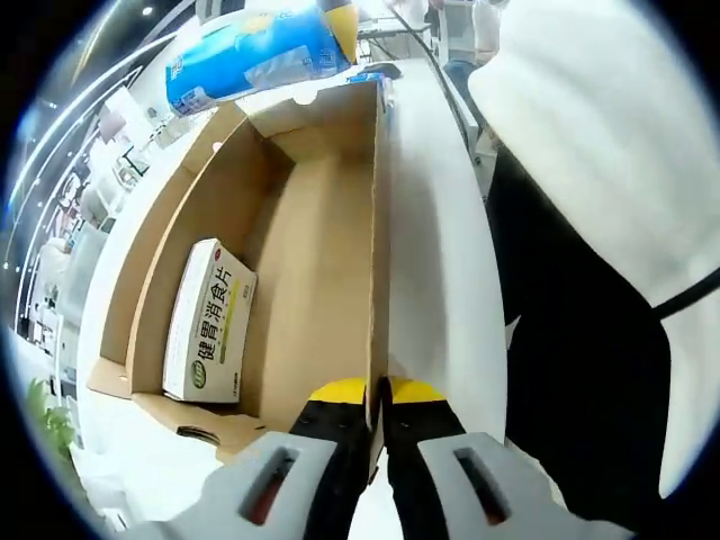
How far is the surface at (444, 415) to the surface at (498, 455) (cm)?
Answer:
2.8 centimeters
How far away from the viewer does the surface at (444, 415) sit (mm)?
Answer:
71 millimeters
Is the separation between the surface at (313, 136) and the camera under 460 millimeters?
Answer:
yes
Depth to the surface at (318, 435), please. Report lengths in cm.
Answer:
6.2 centimeters
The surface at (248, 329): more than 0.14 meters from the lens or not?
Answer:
yes
